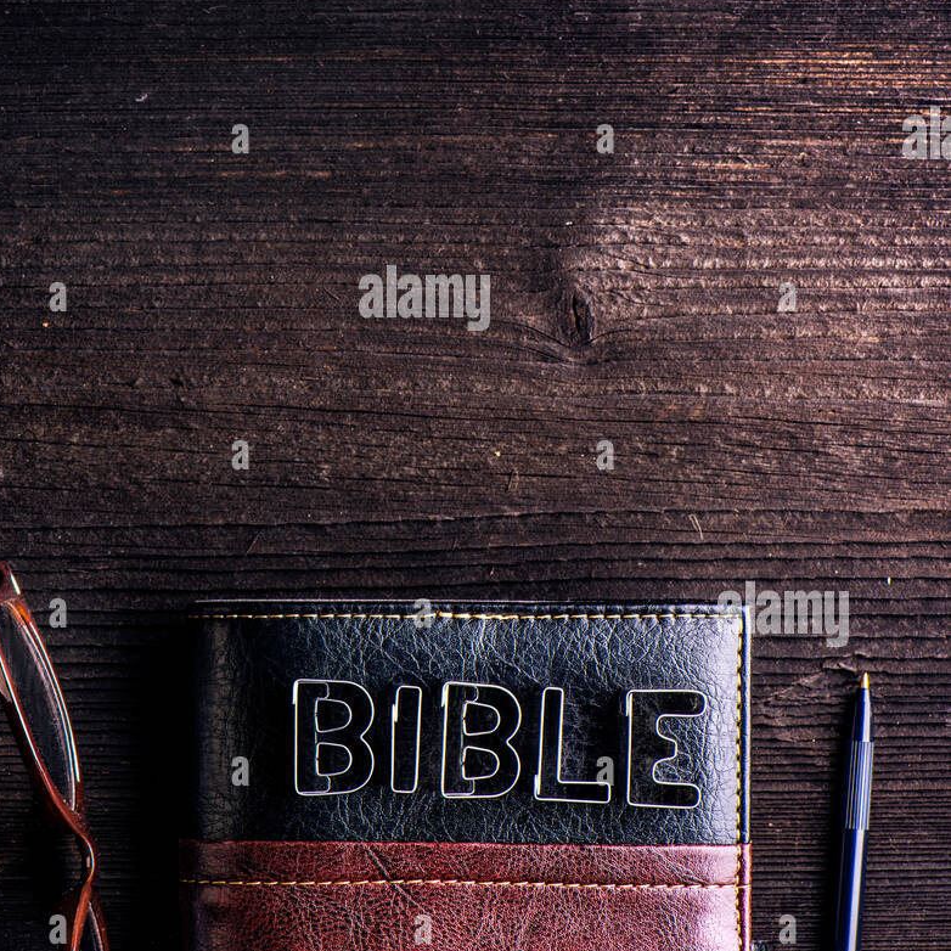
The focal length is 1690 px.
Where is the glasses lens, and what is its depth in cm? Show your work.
Position in the image: (38, 698)
Edges: (5, 602), (74, 804)
Span in pixels = √((74 - 5)² + (804 - 602)²) = 213 px
Actual span ≈ 5.3 cm
Distance = focal length · actual span / span in pixels = 1690 · 5.3 / 213 = 42.1 cm
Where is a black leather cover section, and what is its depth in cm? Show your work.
Position in the image: (472, 657)
Edges: (198, 718), (746, 718)
Span in pixels = 746 - 198 = 548 px
Actual span ≈ 13.0 cm
Distance = focal length · actual span / span in pixels = 1690 · 13.0 / 548 = 40.1 cm
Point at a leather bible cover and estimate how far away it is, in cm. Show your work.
Position in the image: (470, 850)
Edges: (181, 850), (743, 845)
Span in pixels = √((743 - 181)² + (850 - 845)²) = 562 px
Actual span ≈ 13.3 cm
Distance = focal length · actual span / span in pixels = 1690 · 13.3 / 562 = 40.0 cm
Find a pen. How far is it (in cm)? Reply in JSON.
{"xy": [850, 893], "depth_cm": 41.9}
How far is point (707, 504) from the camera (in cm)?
42.9
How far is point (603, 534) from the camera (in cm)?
42.7
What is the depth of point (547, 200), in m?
0.431
